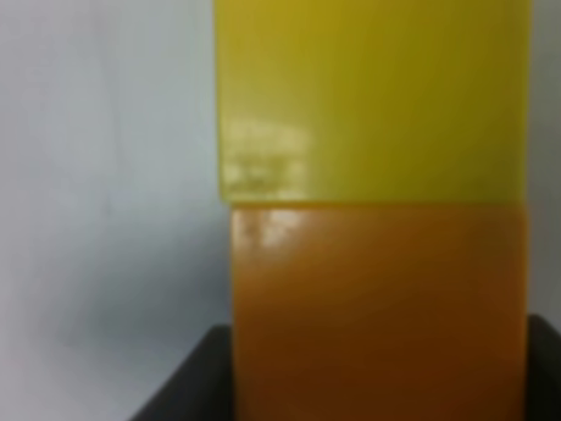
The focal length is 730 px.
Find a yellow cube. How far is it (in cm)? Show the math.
Position in the image: (372, 15)
Edges: (216, 44), (527, 44)
Size in pixels = 527 − 216 = 311 px
Real size ≈ 4.1 cm
Distance from the camera = focal length × real size / size in pixels = 730 × 4.1 / 311 = 9.6 cm
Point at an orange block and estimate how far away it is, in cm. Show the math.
Position in the image: (381, 316)
Edges: (234, 334), (525, 334)
Size in pixels = 525 − 234 = 291 px
Real size ≈ 4.0 cm
Distance from the camera = focal length × real size / size in pixels = 730 × 4.0 / 291 = 10.0 cm
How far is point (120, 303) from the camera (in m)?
0.136
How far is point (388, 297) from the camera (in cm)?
10.0
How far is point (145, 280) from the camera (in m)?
0.135
